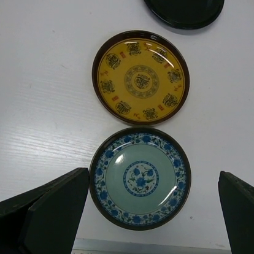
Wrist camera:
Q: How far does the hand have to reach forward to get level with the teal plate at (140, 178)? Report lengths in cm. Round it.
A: 11 centimetres
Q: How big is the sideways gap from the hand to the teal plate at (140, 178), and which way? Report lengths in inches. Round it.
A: 1 inch left
